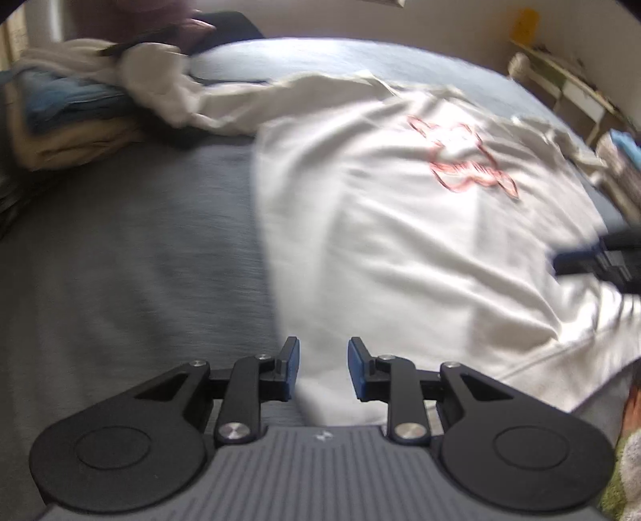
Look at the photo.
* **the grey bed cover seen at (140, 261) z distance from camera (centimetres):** 20.2
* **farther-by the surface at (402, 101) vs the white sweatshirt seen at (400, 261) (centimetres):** 17.2
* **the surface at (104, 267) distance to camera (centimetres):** 19.3
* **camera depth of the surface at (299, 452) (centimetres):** 5.6
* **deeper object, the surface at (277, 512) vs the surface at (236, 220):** surface at (236, 220)
